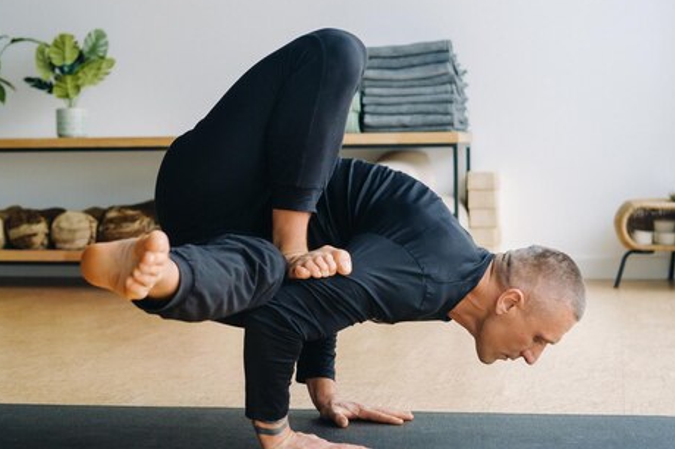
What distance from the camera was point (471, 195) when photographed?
4.54 m

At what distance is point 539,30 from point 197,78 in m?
1.52

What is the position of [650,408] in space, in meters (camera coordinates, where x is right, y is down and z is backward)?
(0.62, 0.36, -2.19)

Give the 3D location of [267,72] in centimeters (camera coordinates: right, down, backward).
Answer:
(-12, -25, -183)

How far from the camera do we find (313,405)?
2.30 m

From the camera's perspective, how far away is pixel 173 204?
1.87m

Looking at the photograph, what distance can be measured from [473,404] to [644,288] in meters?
2.34

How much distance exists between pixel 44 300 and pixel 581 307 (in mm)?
2962

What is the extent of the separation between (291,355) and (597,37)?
10.8 ft

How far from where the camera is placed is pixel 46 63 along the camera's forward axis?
4.68 meters

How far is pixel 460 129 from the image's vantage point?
440 cm

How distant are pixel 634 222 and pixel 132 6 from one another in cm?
241

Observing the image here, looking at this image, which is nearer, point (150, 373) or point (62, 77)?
point (150, 373)

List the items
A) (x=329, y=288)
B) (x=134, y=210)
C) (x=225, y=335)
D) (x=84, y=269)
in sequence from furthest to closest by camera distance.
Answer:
1. (x=134, y=210)
2. (x=225, y=335)
3. (x=329, y=288)
4. (x=84, y=269)

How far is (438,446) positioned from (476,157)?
9.85 ft

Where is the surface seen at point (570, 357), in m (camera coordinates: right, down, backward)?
(0.60, 0.34, -2.83)

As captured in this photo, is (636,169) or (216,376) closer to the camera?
(216,376)

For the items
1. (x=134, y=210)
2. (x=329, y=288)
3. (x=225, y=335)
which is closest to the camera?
(x=329, y=288)

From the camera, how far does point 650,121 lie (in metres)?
4.64

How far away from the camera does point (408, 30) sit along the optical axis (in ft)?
15.6

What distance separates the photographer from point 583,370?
2630 mm

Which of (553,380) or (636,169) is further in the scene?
(636,169)

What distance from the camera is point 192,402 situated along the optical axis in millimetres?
2306
